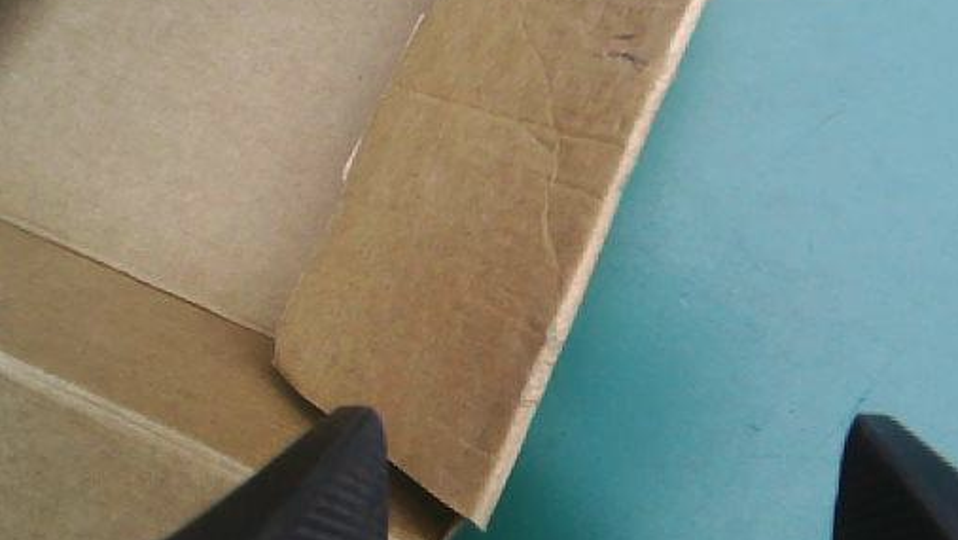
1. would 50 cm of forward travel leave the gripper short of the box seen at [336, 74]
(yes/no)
No
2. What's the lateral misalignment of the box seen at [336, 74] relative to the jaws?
9.1 cm to the left
